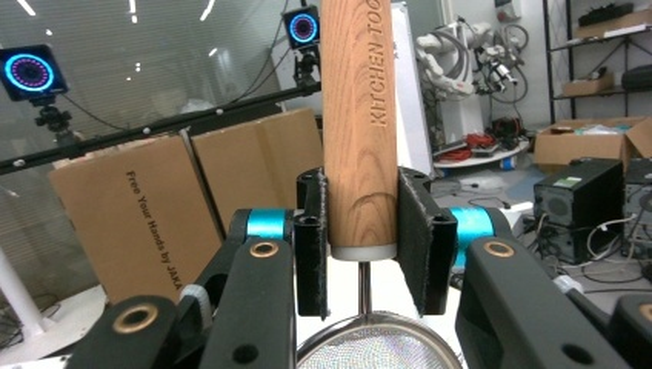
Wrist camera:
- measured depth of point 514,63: 2.89 meters.
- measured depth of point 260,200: 2.11 meters.
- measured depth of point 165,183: 1.84 meters.
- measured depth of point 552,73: 2.73 meters.
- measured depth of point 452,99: 2.78 meters.
